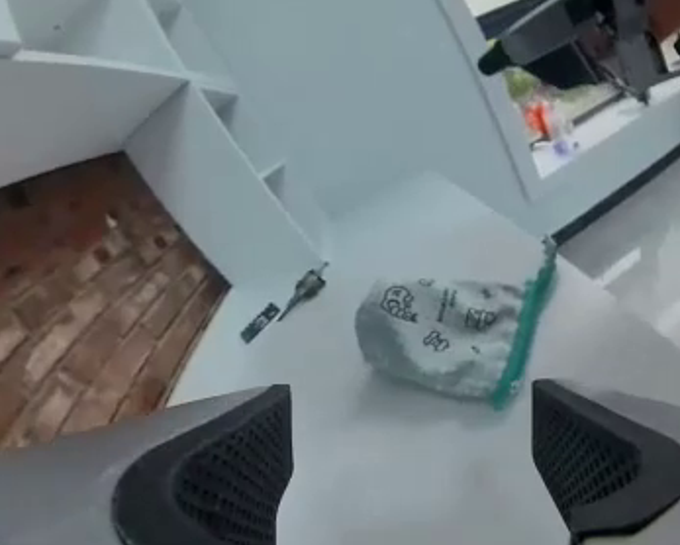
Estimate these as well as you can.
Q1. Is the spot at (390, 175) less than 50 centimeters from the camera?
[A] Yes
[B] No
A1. [B] No

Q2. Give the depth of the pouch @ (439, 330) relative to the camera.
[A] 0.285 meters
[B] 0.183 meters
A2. [A] 0.285 meters

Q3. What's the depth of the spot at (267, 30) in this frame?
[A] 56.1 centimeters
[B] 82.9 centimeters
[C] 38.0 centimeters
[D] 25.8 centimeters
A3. [B] 82.9 centimeters

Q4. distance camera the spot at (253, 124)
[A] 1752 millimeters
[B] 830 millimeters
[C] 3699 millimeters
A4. [B] 830 millimeters

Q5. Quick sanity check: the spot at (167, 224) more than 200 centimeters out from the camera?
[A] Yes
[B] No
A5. [B] No

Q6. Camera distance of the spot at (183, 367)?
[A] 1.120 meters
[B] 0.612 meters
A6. [B] 0.612 meters

